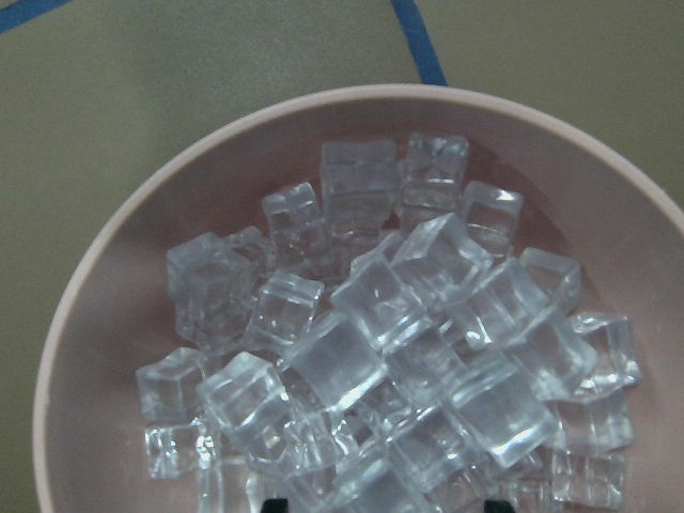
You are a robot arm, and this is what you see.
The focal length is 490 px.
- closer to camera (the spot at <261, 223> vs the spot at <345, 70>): spot at <261, 223>
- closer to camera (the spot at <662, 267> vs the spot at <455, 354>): spot at <662, 267>
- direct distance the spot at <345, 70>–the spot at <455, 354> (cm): 13.6
